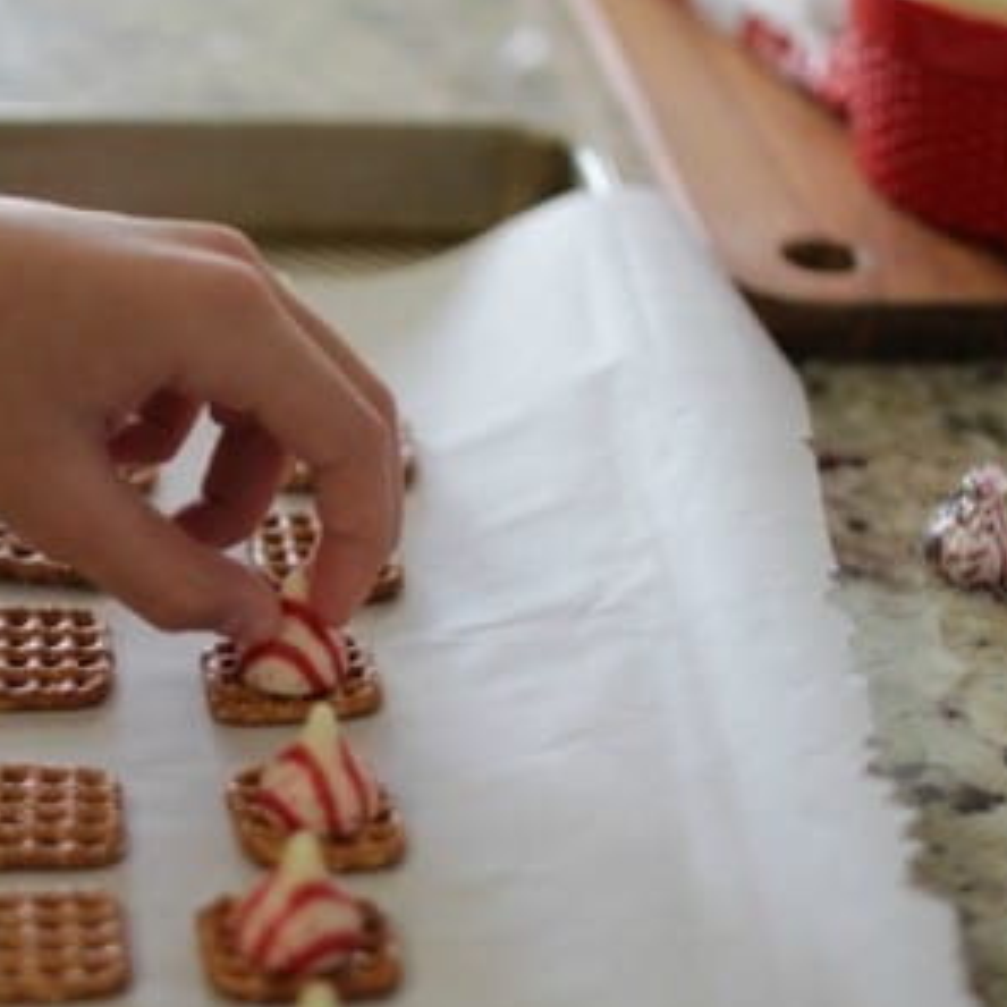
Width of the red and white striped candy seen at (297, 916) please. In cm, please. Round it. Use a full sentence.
The red and white striped candy seen at (297, 916) is approximately 2 cm in width.
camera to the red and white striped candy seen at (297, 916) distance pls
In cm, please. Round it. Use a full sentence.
Measured from the camera, the red and white striped candy seen at (297, 916) is 70 cm away.
